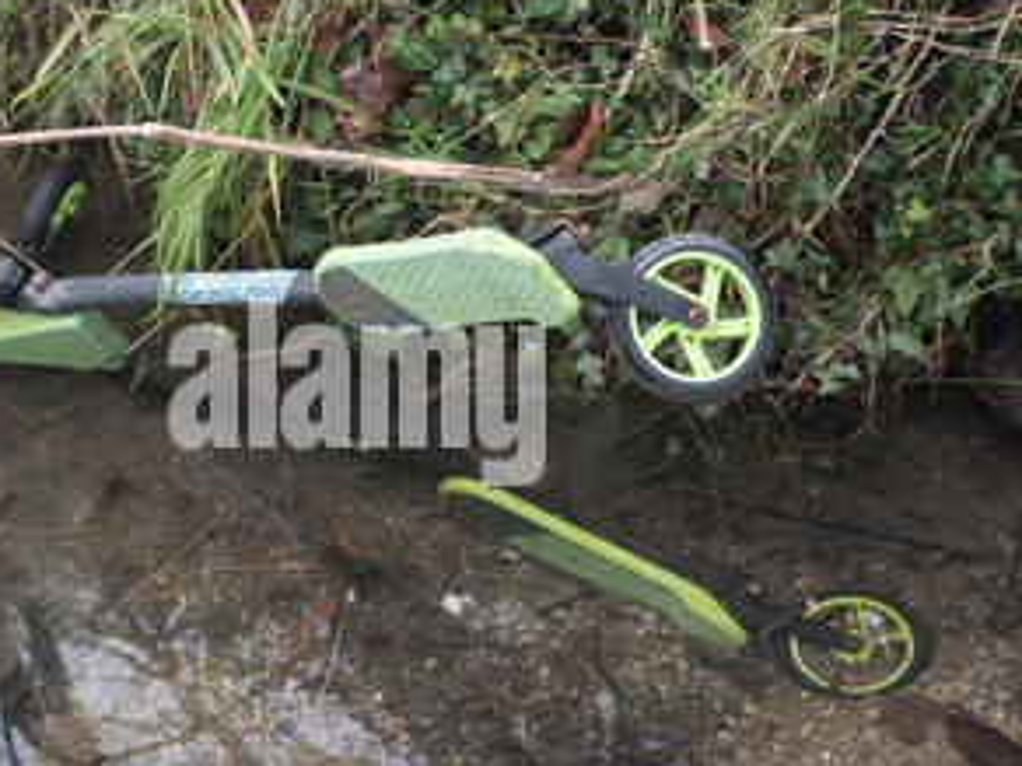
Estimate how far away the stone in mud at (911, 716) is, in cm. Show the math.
Opposite edges: (876, 711), (939, 711)
Physical span: about 8.7 cm
Span in pixels = 939 - 876 = 63 px
Focal length: about 1480 px
Depth = focal length * physical span / span in pixels = 1480 * 8.7 / 63 = 204.4 cm
